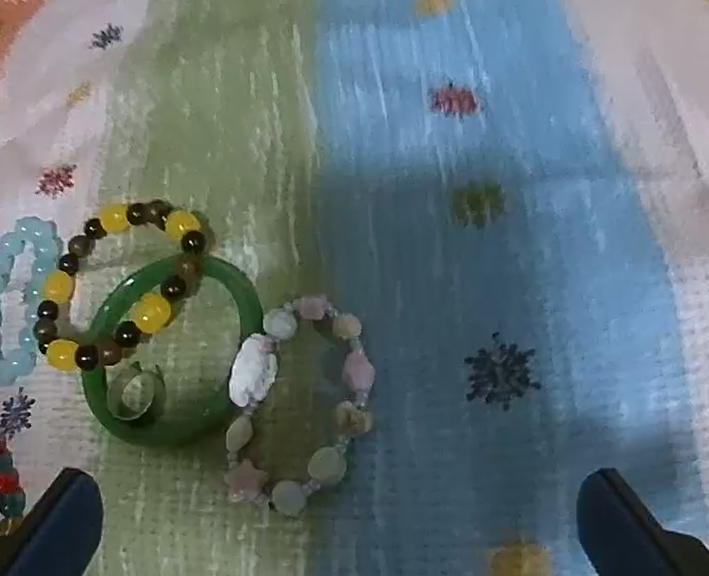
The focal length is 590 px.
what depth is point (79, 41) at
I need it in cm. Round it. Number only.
32

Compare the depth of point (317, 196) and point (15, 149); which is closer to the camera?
point (317, 196)

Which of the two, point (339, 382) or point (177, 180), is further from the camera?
point (177, 180)

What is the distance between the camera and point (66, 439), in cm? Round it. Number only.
20

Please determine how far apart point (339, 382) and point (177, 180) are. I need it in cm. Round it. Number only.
12

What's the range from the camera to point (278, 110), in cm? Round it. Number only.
25

